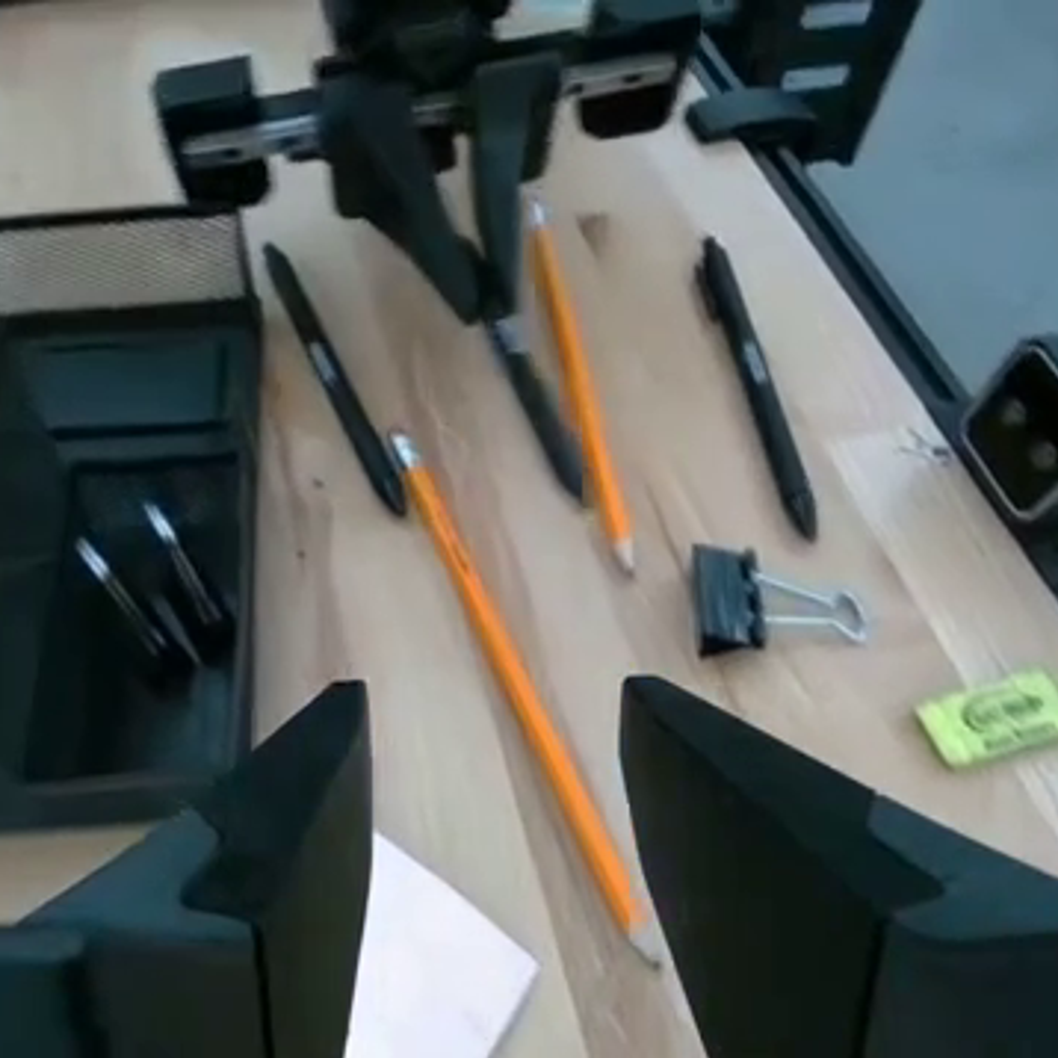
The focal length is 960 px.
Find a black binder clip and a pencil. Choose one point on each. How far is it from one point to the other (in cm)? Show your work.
Black binder clip: at (731, 616), depth ≈ 28.3 cm
Pencil: at (495, 639), depth ≈ 28.7 cm
Difference in the image plane ≈ 7.0 cm
Depth difference = 28.7 - 28.3 = 0.4 cm
Straight-line distance = √(difference in the image plane² + depth difference²) = √(7.0² + 0.4²) = 7.0 cm
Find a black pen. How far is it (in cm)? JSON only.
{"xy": [719, 285], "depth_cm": 36.9}
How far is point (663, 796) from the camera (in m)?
0.09
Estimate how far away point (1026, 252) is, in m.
1.63
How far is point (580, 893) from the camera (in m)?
0.25
